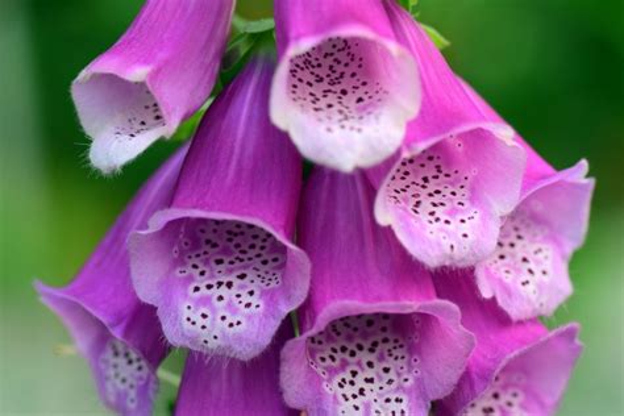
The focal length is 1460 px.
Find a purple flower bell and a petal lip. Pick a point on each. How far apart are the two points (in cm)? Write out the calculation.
Purple flower bell: at (228, 229), depth ≈ 24.0 cm
Petal lip: at (179, 213), depth ≈ 22.5 cm
Gap in the image plane ≈ 0.7 cm
Depth gap = 24.0 - 22.5 = 1.5 cm
Total distance = √(gap in the image plane² + depth gap²) = √(0.7² + 1.5²) = 1.7 cm
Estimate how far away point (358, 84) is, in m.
0.230
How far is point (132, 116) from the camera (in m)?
0.242
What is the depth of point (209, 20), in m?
0.242
